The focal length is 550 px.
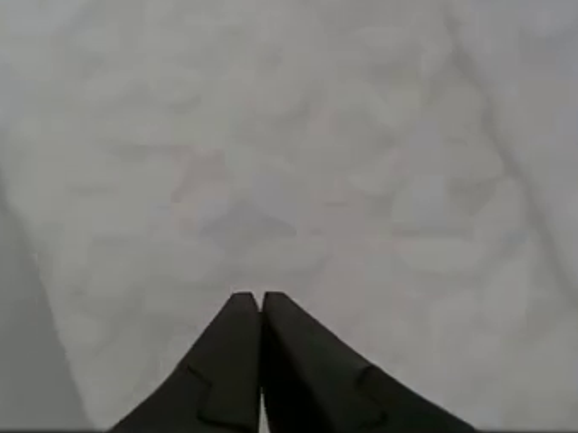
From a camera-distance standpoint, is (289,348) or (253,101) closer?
(289,348)

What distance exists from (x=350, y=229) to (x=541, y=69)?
0.059 m

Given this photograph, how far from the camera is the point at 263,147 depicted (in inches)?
5.46

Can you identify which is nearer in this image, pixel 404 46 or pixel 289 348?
pixel 289 348

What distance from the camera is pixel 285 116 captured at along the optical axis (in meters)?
0.139

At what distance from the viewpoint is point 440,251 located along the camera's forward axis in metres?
0.139

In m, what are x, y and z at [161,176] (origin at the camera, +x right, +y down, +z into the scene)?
(-0.033, -0.010, 0.138)

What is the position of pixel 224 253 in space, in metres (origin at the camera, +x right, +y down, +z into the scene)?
(-0.016, 0.009, 0.137)

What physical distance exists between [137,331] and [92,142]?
5.0 cm

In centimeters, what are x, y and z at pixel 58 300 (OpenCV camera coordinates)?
(-5.9, 2.2, 13.5)

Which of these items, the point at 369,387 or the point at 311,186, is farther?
the point at 311,186

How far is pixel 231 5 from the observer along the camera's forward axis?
0.140m

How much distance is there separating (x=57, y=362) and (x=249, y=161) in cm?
7.1

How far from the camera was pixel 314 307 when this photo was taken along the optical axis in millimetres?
137

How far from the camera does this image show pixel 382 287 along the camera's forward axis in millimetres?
138

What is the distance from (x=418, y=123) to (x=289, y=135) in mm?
31

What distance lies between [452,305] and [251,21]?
0.279ft

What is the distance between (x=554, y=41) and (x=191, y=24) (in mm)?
87

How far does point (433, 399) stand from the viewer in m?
0.137

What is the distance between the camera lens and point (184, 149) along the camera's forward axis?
0.454 feet

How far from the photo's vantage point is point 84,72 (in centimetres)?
13.9
